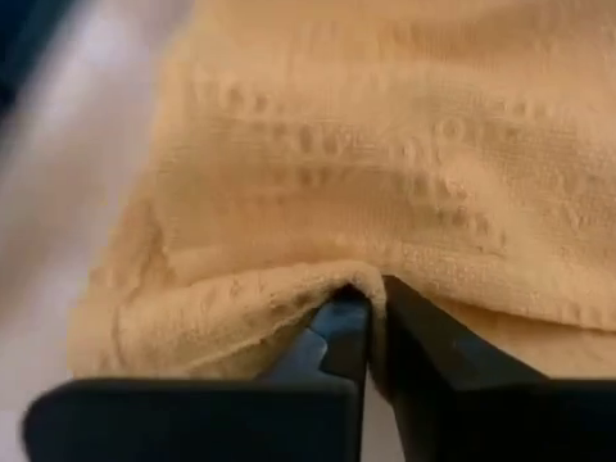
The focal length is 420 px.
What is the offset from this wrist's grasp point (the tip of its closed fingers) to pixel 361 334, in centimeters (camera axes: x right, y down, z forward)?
(-0.8, -0.1, -3.6)

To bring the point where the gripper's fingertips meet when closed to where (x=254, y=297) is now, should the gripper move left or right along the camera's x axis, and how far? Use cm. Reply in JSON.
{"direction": "left", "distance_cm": 3.0}

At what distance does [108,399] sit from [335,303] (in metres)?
0.056

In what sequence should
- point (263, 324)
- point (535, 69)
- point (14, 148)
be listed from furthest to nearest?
point (14, 148) → point (535, 69) → point (263, 324)

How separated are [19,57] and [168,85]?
104 mm

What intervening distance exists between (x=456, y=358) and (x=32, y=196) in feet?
0.538

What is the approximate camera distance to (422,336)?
0.072m

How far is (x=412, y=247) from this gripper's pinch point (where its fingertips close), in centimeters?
1.9

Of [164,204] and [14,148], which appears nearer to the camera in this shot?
[164,204]

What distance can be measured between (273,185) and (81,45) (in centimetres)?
12.3

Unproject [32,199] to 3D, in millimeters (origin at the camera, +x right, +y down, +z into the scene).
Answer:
(-103, -12, 162)

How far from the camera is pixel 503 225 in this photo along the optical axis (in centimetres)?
11.2

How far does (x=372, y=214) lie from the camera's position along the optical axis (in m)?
0.117

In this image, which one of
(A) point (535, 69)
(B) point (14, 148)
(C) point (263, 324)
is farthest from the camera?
(B) point (14, 148)

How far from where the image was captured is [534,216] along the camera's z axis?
11.7cm

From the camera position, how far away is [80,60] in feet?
0.582

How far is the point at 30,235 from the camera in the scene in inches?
6.18

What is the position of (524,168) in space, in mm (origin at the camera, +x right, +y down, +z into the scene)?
(64, -18, 118)

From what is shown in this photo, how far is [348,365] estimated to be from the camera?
62 millimetres

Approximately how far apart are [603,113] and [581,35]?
1.15 inches

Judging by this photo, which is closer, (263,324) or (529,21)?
(263,324)

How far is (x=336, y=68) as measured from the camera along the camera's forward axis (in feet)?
0.431

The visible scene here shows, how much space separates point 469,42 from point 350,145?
61mm

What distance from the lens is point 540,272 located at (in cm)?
11.0

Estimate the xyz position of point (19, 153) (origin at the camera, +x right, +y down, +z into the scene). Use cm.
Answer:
(-11.3, -3.0, 16.9)

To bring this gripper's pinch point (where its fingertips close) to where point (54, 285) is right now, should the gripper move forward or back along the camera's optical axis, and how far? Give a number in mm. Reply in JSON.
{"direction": "forward", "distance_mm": 41}
